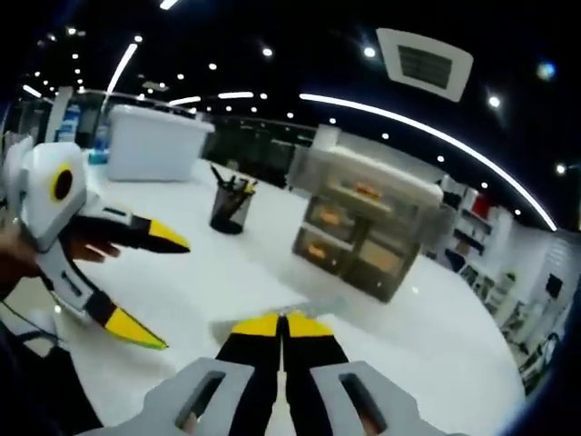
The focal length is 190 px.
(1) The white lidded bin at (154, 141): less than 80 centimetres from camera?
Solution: yes
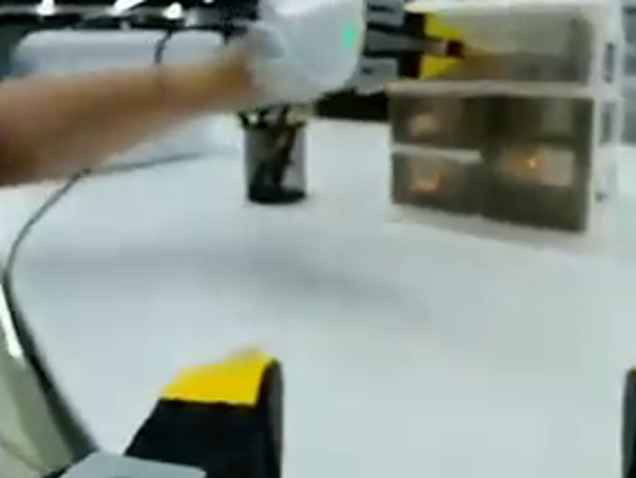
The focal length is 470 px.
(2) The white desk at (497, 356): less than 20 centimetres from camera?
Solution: no
